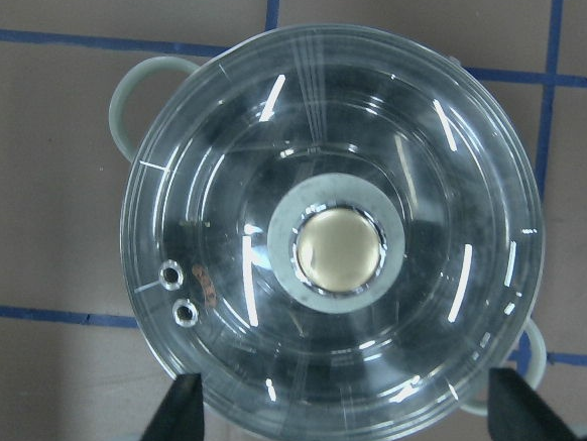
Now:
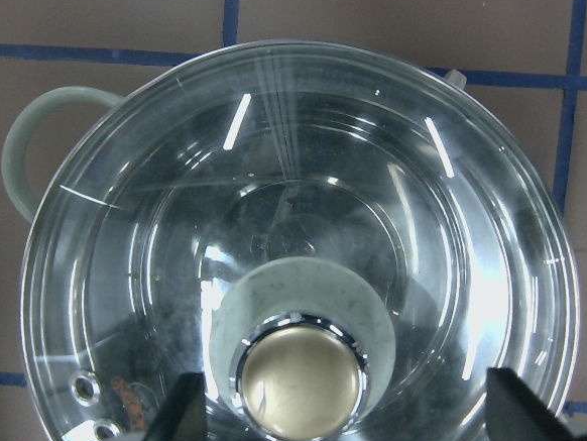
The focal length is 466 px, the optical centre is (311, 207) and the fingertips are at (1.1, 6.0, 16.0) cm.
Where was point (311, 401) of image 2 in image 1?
[345, 260]
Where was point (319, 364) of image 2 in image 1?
[351, 233]
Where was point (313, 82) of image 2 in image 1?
[341, 57]
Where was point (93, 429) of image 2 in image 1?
[175, 308]
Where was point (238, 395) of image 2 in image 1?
[294, 259]
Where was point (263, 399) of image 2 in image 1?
[312, 258]
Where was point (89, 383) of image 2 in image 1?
[175, 272]
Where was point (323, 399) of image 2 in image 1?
[354, 259]
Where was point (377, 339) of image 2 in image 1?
[392, 234]
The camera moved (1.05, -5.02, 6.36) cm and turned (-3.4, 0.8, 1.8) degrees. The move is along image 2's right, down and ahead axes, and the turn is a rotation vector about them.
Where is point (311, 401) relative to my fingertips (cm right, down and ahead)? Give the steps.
Same point in image 1: (345, 260)
Lens distortion: small
With the camera's turn undone = (345, 260) rotated by (3.4, -0.8, -1.8) degrees = (340, 231)
Parallax in y = 231 - 401 = -170 px
Pixels from centre = 231 - 207 = 24 px
Depth = (focal length * move down - pixels from centre * move ahead) / parallax = (466 * (-5.02) - 24 * 6.36) / (-170) = (-2339.32 - 152.64) / (-170) = -2491.96 / (-170) = 14.7 cm
Right of the camera = (x - centre x) * depth / focal length = (311 - 311) * 14.7 / 466 = 0.0 cm
Down from the camera = (y - centre y) * depth / focal length = (401 - 207) * 14.7 / 466 = 6.1 cm
Offset = (right, down, depth) - fingertips = (0.0, 6.1, 14.7) - (1.1, 6.0, 16.0) = (-1.1, 0.1, -1.3) cm
Between the fingers? yes
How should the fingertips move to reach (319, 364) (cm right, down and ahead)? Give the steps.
Same point in image 1: (351, 233)
Lens distortion: small
With the camera's turn undone = (351, 233) rotated by (3.4, -0.8, -1.8) degrees = (345, 204)
Parallax in y = 204 - 364 = -160 px
Pixels from centre = 204 - 207 = -3 px
Depth = (focal length * move down - pixels from centre * move ahead) / parallax = (466 * (-5.02) - (-3) * 6.36) / (-160) = (-2339.32 - (-19.08)) / (-160) = -2320.24 / (-160) = 14.5 cm
Right of the camera = (x - centre x) * depth / focal length = (319 - 311) * 14.5 / 466 = 0.2 cm
Down from the camera = (y - centre y) * depth / focal length = (364 - 207) * 14.5 / 466 = 4.9 cm
Offset = (right, down, depth) - fingertips = (0.2, 4.9, 14.5) - (1.1, 6.0, 16.0) = (-0.9, -1.1, -1.5) cm
Between the fingers? maybe
